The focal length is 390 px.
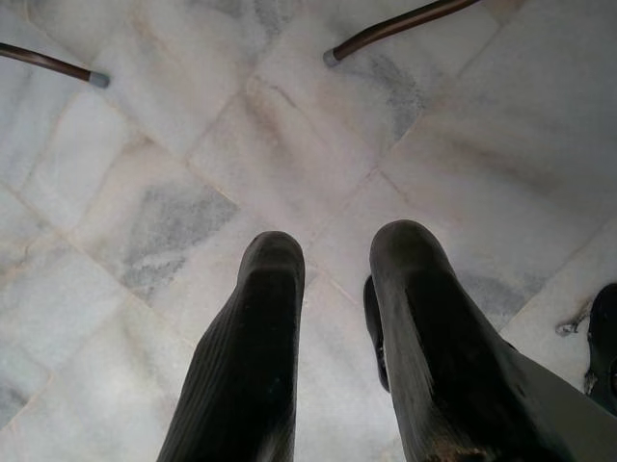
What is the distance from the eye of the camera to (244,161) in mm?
693

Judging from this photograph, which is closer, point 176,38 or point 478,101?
point 478,101

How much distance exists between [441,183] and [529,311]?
24.7 centimetres

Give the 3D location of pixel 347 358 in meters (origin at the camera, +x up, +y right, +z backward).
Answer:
(-0.216, 0.062, -0.660)

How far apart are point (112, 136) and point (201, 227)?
0.249m

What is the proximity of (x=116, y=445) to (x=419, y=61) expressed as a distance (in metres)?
0.872

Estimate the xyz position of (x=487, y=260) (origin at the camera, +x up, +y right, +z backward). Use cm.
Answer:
(-4.9, 28.4, -63.1)

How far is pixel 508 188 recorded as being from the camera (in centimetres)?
62.8

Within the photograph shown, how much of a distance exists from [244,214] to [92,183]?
30.6 cm

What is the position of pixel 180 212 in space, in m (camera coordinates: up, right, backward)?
(0.032, -0.234, -0.709)

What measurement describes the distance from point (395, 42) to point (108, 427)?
0.860 m

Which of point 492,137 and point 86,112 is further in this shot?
point 86,112

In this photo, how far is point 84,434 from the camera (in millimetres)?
736

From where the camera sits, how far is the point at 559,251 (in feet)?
2.023

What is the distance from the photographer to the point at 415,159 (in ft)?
2.128

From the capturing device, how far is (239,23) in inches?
27.59

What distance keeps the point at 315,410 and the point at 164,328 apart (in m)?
0.306

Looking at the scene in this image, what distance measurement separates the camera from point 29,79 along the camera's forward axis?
76.9cm

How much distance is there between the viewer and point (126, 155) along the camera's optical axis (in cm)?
72.8

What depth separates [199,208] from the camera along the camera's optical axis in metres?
0.704

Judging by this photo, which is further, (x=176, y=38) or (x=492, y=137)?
(x=176, y=38)
